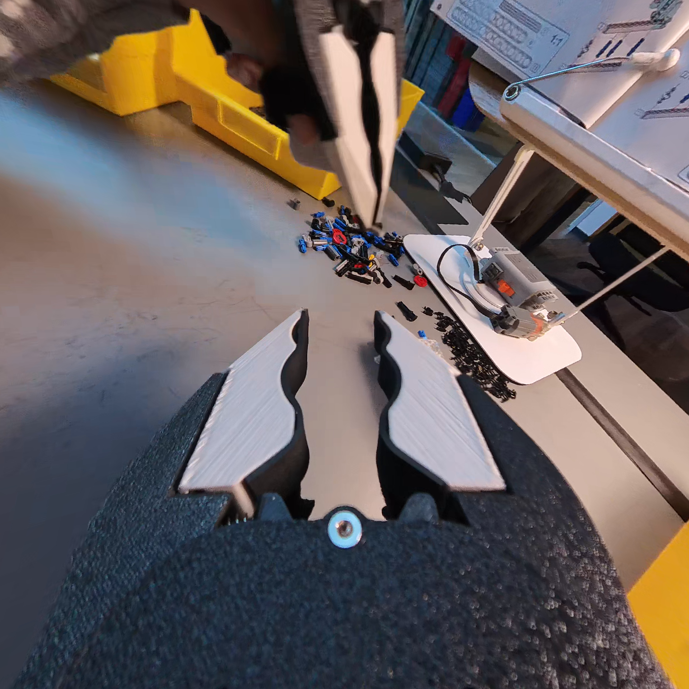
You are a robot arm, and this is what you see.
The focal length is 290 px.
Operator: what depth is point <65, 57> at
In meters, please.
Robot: 0.186m.
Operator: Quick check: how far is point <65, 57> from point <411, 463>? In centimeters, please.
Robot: 31.1cm.
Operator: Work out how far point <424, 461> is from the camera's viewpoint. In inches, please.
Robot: 2.7in.
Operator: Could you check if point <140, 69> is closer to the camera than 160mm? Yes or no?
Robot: No.
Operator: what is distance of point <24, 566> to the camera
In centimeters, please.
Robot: 11.5cm.
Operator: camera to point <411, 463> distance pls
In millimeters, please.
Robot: 68mm.
